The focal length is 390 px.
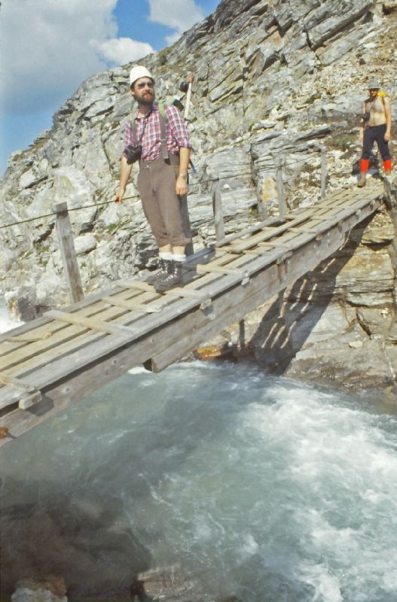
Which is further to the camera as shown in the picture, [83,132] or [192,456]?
[83,132]

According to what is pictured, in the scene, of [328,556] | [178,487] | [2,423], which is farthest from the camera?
[178,487]

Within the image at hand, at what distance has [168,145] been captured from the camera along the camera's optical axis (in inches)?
215

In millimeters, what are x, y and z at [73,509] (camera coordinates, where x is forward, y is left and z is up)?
(7328, 2348, -3911)

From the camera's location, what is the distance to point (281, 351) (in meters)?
13.1

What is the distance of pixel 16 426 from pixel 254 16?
3240 centimetres

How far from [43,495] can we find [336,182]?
14552mm

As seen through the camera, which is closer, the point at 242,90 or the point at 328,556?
the point at 328,556

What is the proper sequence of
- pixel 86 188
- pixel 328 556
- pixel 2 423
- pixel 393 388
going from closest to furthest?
pixel 2 423 → pixel 328 556 → pixel 393 388 → pixel 86 188

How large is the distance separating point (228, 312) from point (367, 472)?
4896mm

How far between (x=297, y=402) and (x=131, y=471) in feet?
16.3

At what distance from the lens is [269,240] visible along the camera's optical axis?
8.98 metres

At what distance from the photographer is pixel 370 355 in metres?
11.7

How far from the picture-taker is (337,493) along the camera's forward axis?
7.71 m

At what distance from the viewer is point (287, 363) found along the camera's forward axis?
12.7 m

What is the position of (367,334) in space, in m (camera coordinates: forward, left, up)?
(12.48, -5.42, -1.07)

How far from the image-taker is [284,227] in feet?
31.2

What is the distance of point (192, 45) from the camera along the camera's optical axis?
1342 inches

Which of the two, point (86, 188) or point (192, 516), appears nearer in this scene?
point (192, 516)

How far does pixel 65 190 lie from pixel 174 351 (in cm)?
3116

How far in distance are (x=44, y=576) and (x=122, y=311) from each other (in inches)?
150

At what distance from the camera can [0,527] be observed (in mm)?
6309

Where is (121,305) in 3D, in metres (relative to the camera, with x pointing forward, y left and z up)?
(5.73, 1.13, -0.06)
